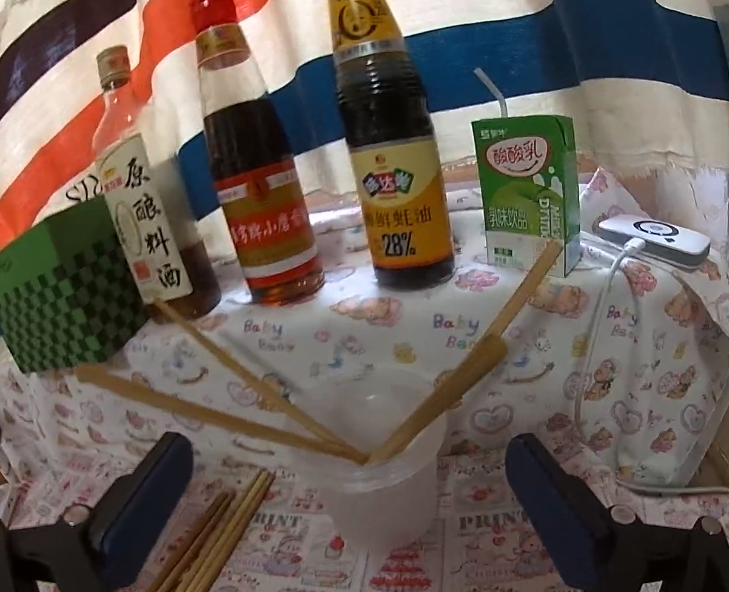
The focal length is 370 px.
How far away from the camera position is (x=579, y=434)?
0.865 ft

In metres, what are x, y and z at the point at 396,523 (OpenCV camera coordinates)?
(0.022, 0.142, 0.201)

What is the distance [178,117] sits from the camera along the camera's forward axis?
0.819 feet

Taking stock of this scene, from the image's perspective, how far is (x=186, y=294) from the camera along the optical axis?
281 mm

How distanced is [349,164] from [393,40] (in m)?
0.097

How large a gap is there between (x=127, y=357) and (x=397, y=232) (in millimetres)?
249

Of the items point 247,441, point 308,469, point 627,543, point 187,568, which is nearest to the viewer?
point 627,543

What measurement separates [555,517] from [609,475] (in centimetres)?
21.7

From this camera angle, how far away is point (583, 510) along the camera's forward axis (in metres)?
0.063

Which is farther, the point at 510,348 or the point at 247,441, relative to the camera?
the point at 247,441

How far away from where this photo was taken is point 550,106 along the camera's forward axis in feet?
0.760

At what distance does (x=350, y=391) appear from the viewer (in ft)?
0.856

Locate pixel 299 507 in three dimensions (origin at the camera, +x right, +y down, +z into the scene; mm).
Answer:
(-51, 170, 262)

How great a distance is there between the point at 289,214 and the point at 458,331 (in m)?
0.142

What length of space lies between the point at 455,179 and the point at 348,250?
0.121m

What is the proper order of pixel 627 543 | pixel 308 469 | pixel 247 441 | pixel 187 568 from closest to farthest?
pixel 627 543 < pixel 308 469 < pixel 187 568 < pixel 247 441

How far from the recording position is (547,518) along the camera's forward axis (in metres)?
0.072

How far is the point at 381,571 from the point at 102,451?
1.164ft

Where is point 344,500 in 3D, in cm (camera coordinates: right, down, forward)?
(-1.0, 11.2, 18.2)

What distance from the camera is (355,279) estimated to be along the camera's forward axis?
0.290m

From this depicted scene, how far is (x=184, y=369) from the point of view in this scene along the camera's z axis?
0.274 m

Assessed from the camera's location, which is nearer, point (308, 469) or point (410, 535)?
point (308, 469)

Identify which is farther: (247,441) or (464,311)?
(247,441)
